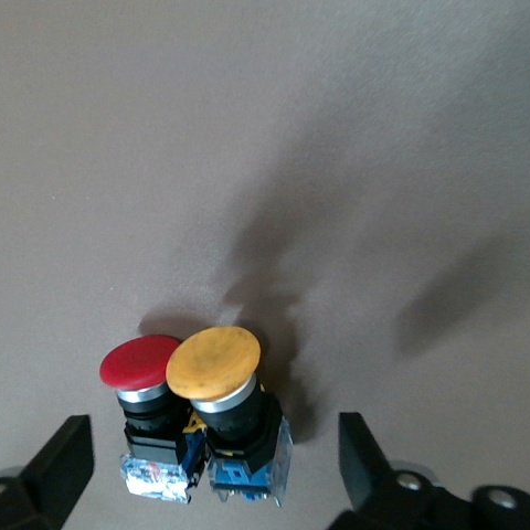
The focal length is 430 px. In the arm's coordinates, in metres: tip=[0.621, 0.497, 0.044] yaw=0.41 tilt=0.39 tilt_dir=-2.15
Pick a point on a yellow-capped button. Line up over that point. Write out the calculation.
Yellow-capped button: at (215, 359)
Going straight down, the gripper lands at: (220, 415)
Gap right in the picture ≈ -0.005 m
Gap up in the picture ≈ 0.019 m
Picture right, in the arm's axes = (cos(yaw), sin(yaw)) = (cos(0.41), sin(0.41)) = (0.917, 0.399)
Picture up, in the arm's axes = (-sin(yaw), cos(yaw)) = (-0.399, 0.917)
Move = gap right × picture right + gap up × picture up = -0.005 × (0.917, 0.399) + 0.019 × (-0.399, 0.917) = (-0.012, 0.015) m
New position = tip + move = (0.621, 0.497) + (-0.012, 0.015) = (0.609, 0.512) m
Distance to move = √((-0.012)² + 0.015²) = 0.019 m
Lined up to begin with (within 0.02 m)? 0.019 < 0.02, so yes
